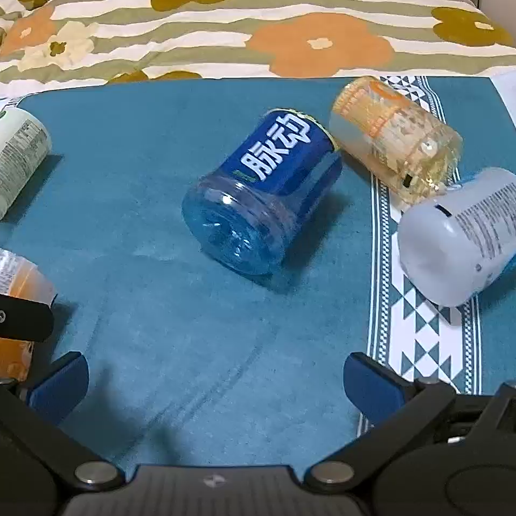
The distance between the camera and the flowered quilt @ (286, 20) comes out to 75.5 centimeters.
The physical length of the blue-labelled bottle @ (247, 210) comes to roughly 10.4 centimeters.
From the image, the width of the blue-labelled bottle @ (247, 210) is estimated at 5.6 centimeters.
The straight-line distance between the blue-labelled bottle @ (247, 210) and the flowered quilt @ (286, 20) is 76.4 centimeters.
